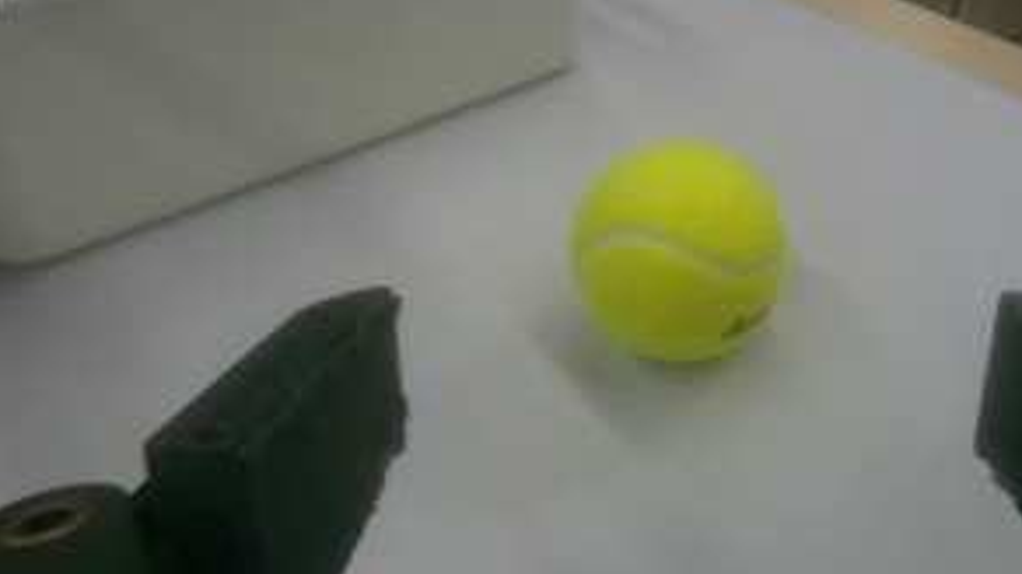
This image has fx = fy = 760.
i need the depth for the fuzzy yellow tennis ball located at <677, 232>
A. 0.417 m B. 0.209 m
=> B
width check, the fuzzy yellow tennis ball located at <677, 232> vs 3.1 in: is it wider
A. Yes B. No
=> B
